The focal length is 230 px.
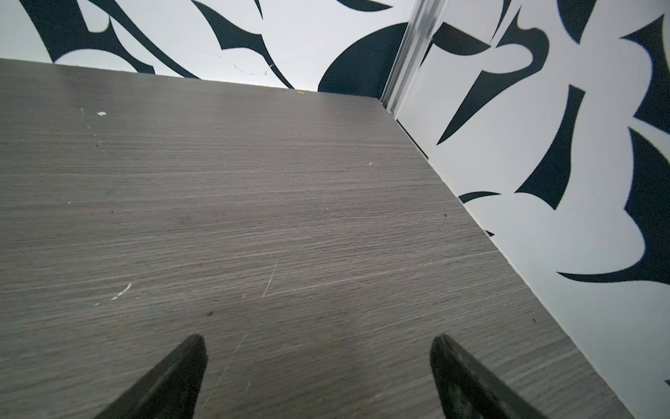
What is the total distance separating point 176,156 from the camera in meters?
0.239

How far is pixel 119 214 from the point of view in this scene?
185 mm

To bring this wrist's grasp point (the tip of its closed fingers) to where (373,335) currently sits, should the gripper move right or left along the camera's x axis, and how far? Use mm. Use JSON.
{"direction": "right", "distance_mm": 39}

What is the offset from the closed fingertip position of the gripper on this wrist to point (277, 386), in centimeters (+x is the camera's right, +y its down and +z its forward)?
(-2.3, 4.4, 4.1)

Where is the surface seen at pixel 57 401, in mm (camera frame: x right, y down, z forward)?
(-128, 87, 114)

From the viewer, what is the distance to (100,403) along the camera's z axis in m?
0.116

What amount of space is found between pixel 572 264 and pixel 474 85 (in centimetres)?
23.9

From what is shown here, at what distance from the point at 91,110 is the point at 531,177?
501 mm

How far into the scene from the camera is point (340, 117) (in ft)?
1.202

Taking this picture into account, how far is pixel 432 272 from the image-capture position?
21.3cm

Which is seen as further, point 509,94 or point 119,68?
point 119,68

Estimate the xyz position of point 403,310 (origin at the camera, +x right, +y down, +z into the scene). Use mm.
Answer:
(65, 71, 182)

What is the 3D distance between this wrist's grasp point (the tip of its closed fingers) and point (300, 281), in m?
0.086

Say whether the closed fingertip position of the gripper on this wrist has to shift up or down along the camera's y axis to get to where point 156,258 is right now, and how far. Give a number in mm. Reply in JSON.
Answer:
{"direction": "up", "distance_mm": 20}

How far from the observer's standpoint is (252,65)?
1.274 feet

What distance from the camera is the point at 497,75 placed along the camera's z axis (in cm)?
30.0

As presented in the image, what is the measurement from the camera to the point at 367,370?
0.493ft

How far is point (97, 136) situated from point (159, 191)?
0.102m

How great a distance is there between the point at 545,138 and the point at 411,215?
168 mm

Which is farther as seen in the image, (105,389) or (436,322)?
(436,322)

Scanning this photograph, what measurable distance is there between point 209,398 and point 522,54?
0.424m

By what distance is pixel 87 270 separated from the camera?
0.506 feet

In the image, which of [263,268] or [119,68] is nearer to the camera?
[263,268]

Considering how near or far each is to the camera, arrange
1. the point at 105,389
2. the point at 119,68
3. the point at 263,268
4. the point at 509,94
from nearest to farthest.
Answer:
1. the point at 105,389
2. the point at 263,268
3. the point at 509,94
4. the point at 119,68

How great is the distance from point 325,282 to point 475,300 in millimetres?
133

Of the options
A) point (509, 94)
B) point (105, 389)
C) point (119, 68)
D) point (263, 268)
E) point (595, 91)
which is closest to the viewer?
point (105, 389)

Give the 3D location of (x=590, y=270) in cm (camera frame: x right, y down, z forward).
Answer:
(26.7, 5.4, 23.0)
